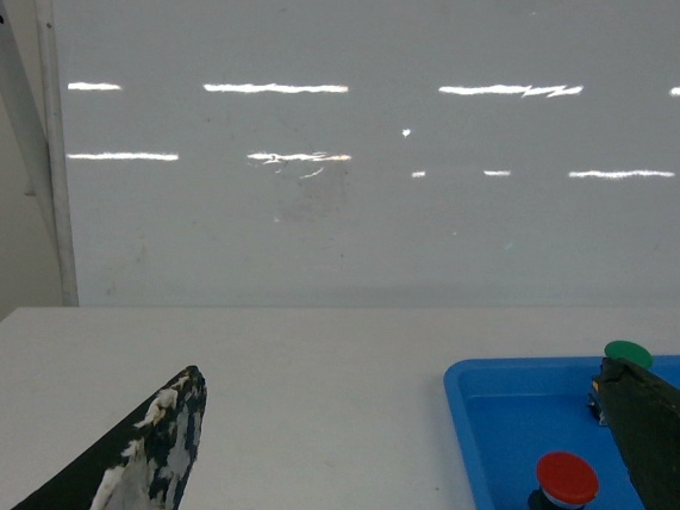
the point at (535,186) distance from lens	61.8 centimetres
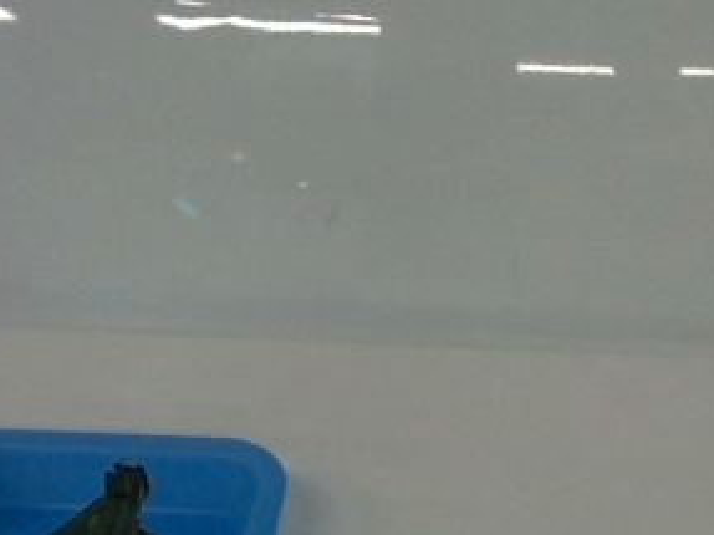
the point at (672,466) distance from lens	52.1 centimetres
